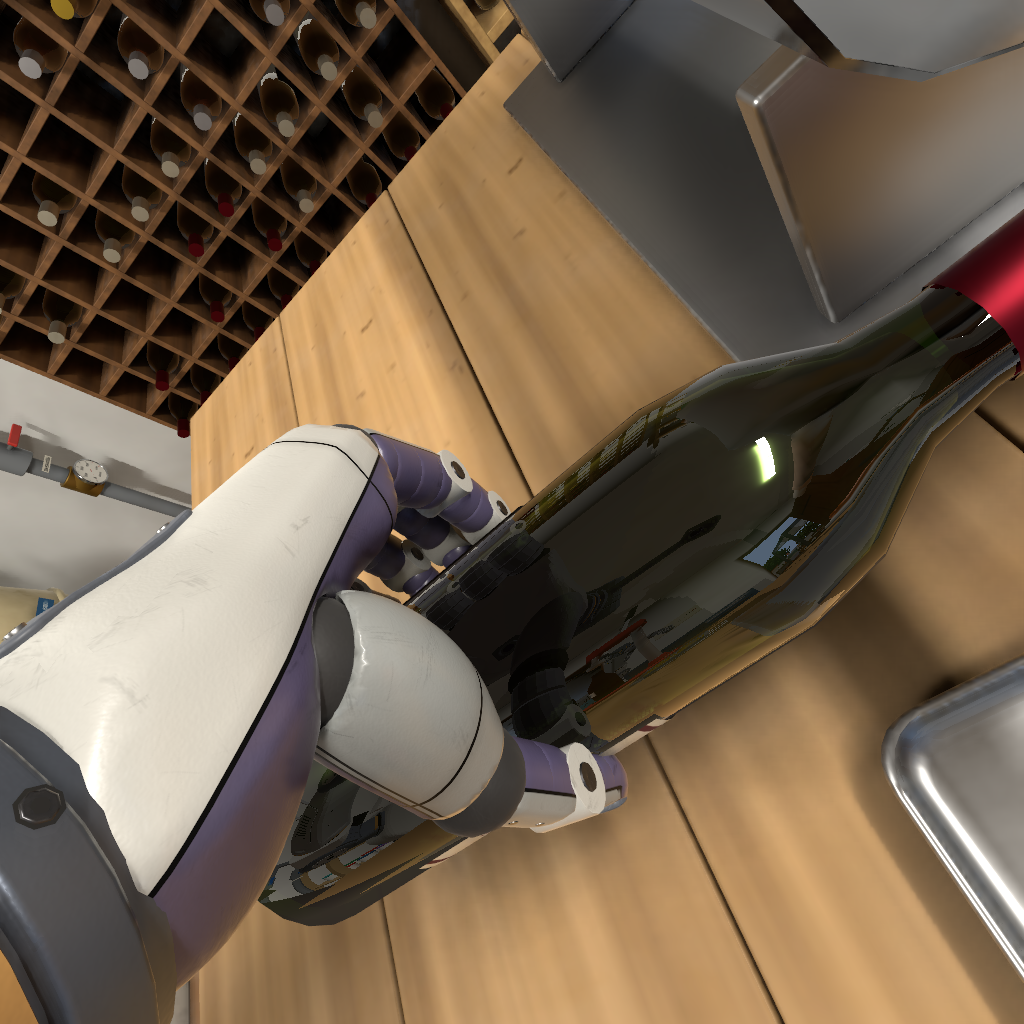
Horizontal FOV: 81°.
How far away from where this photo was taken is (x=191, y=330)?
5.286ft

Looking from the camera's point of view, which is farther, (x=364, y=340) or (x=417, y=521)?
(x=364, y=340)

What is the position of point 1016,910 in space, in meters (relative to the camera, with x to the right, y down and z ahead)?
(0.116, 0.091, 0.136)

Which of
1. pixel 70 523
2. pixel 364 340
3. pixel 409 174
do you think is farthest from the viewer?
pixel 70 523

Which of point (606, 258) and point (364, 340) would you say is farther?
point (364, 340)

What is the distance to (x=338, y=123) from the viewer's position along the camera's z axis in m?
1.261

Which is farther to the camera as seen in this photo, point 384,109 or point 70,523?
point 70,523

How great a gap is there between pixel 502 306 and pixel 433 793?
27.4cm

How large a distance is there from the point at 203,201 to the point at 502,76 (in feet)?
4.005

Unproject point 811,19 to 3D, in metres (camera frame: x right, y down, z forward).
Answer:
(0.048, -0.078, 0.094)

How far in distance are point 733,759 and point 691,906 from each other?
45mm

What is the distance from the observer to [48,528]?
2131 mm

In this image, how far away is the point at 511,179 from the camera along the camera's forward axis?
36.0cm

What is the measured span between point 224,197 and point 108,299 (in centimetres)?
43.2

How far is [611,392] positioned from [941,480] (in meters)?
0.127

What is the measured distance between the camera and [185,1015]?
1.553m

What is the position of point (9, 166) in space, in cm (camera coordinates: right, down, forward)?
(-96.3, -66.2, 113.9)

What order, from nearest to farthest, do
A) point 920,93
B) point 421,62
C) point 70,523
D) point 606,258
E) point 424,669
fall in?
point 424,669, point 920,93, point 606,258, point 421,62, point 70,523

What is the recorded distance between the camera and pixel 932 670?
0.162 metres

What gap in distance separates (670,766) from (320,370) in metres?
0.356

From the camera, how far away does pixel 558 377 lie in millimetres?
283

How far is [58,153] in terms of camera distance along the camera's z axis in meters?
1.225

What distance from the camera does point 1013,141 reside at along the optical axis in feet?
0.543
